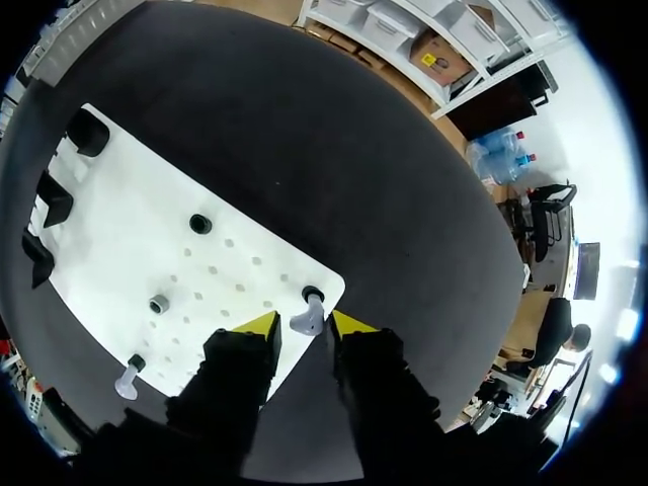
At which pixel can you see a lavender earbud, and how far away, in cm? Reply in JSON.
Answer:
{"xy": [309, 320], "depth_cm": 9.0}

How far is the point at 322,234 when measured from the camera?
140mm

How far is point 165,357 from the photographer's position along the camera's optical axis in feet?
0.35

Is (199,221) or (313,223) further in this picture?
(313,223)

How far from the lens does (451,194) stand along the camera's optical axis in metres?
0.17

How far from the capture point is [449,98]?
3.240ft

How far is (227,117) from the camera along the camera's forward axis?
12.7 cm

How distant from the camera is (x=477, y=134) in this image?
1.09 m

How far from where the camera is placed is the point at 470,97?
0.81 meters

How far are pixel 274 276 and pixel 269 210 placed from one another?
0.04 m

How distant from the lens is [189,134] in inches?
4.74

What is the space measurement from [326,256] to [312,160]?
6.6 centimetres

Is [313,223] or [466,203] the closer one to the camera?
[313,223]

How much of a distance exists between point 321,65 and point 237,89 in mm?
79

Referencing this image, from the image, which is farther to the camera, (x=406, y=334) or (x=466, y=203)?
(x=466, y=203)

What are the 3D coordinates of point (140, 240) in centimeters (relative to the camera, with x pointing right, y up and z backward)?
(-11.1, -0.3, -10.7)

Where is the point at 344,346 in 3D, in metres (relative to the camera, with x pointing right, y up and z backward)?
(0.014, -0.046, -0.081)

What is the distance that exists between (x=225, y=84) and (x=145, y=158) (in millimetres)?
83
